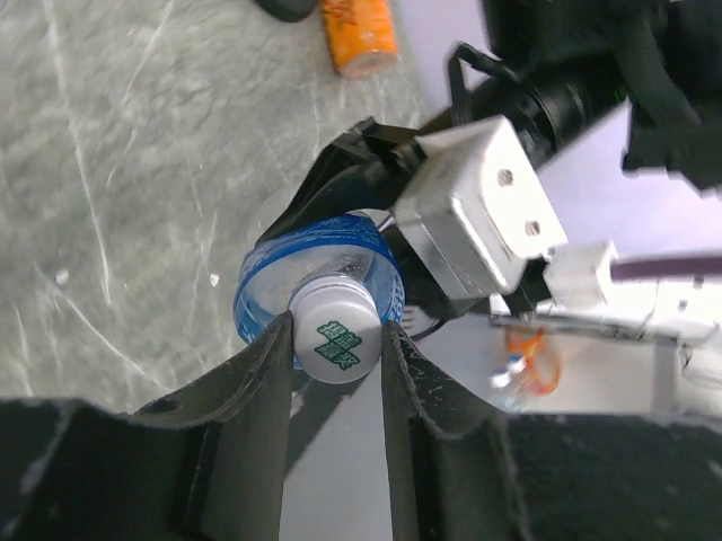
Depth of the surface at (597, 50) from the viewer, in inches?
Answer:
Maybe 7.3 in.
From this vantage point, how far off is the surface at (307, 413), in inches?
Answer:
I'd estimate 2.8 in.
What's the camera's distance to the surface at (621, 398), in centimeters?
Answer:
Approximately 86.8 cm.
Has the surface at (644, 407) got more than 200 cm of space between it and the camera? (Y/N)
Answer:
N
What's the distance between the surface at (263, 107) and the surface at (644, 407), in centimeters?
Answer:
Somewhere around 88.6 cm.
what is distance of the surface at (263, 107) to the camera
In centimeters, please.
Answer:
It's roughly 39.0 cm from the lens.
